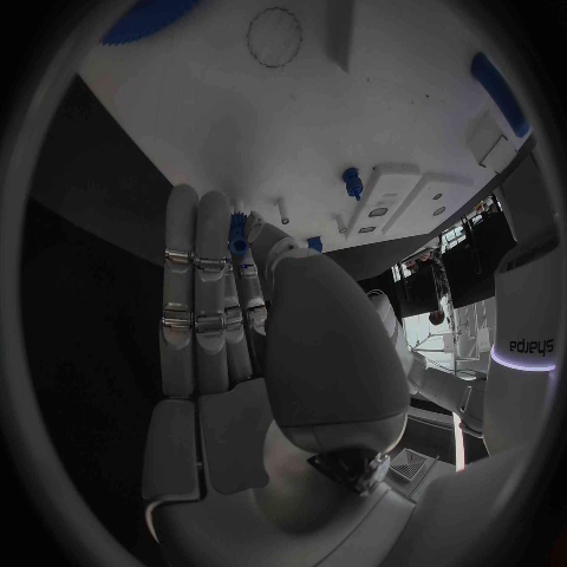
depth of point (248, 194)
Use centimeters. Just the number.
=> 12.2
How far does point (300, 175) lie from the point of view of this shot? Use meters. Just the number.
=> 0.114
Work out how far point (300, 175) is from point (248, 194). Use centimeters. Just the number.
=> 4.4
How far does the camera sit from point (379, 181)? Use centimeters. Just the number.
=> 11.3
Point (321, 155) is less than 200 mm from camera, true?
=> Yes
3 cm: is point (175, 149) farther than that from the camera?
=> Yes
